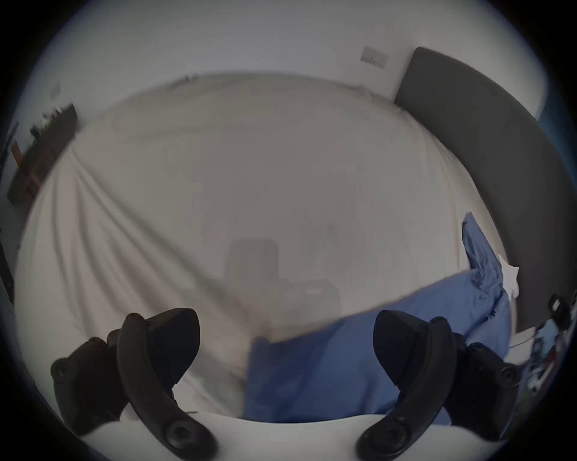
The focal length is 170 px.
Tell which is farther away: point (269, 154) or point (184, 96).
Point (184, 96).
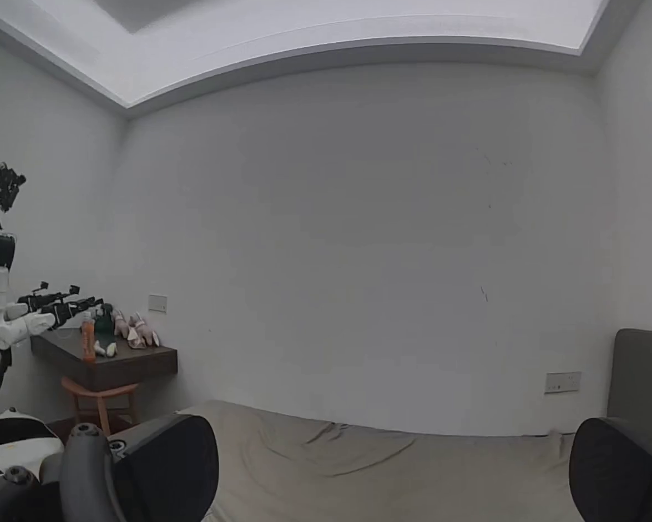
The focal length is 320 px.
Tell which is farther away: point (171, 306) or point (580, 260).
Point (171, 306).
